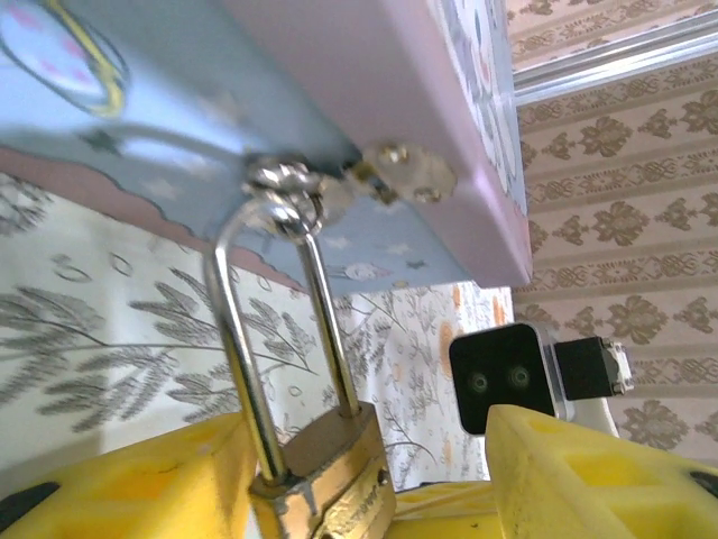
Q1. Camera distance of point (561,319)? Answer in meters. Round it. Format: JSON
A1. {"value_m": 0.65}

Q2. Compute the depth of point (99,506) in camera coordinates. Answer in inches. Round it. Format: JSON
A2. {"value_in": 2}

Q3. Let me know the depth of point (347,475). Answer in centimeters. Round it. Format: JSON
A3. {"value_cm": 8}

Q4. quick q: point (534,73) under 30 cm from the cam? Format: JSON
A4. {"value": false}

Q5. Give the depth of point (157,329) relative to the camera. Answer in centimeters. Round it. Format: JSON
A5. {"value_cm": 10}

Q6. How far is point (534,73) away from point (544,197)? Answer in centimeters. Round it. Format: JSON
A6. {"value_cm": 21}

